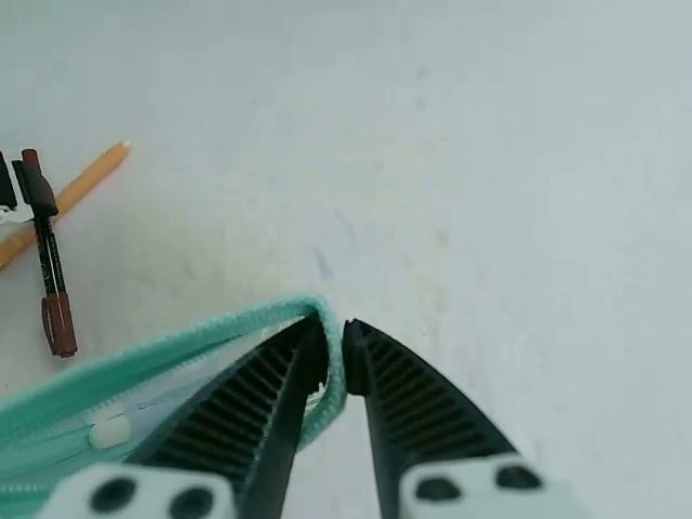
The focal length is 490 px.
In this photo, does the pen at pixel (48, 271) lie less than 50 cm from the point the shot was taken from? yep
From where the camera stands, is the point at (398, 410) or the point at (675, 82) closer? the point at (398, 410)
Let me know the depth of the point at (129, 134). 32.7 cm
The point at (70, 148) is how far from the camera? 32.6 cm
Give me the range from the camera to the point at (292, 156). 32.4 cm
